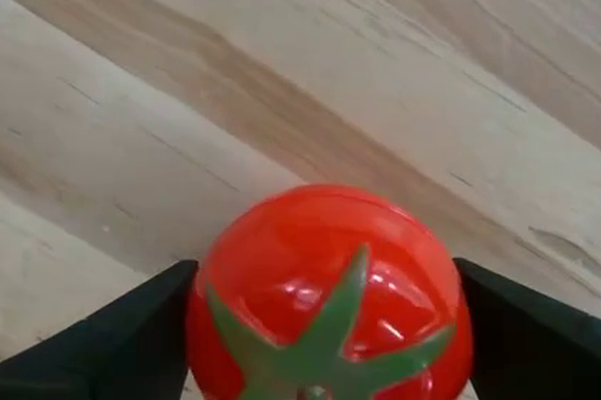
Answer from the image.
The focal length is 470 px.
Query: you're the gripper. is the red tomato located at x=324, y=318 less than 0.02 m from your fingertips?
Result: no
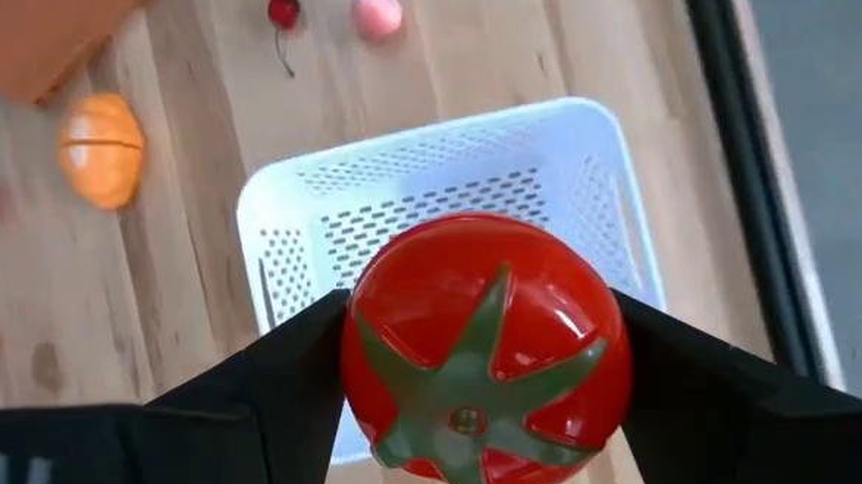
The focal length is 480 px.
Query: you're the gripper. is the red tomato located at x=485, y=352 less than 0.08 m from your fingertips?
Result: yes
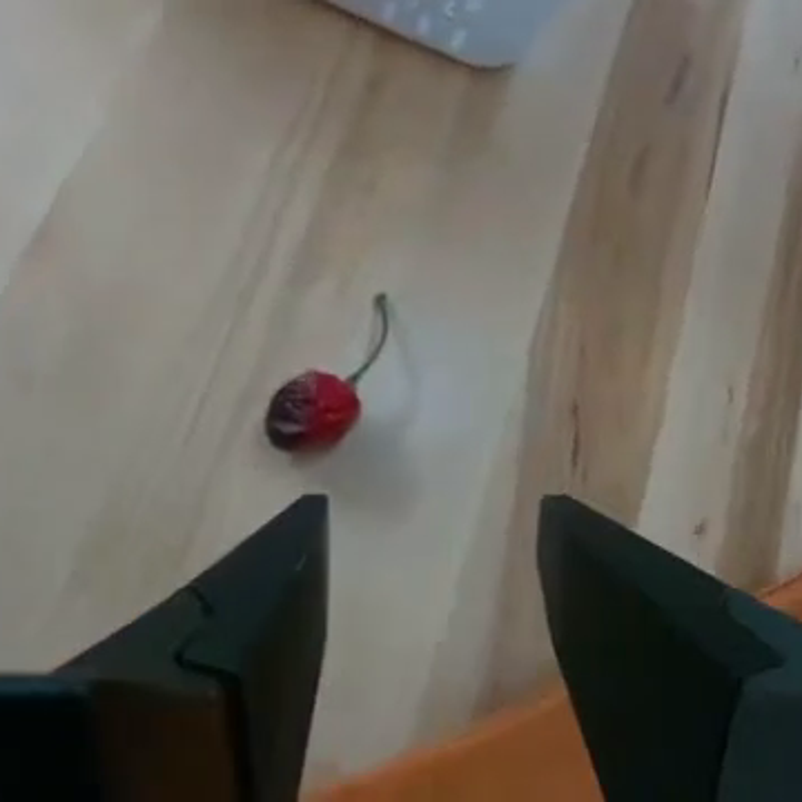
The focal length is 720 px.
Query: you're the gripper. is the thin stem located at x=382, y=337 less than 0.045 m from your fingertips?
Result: no
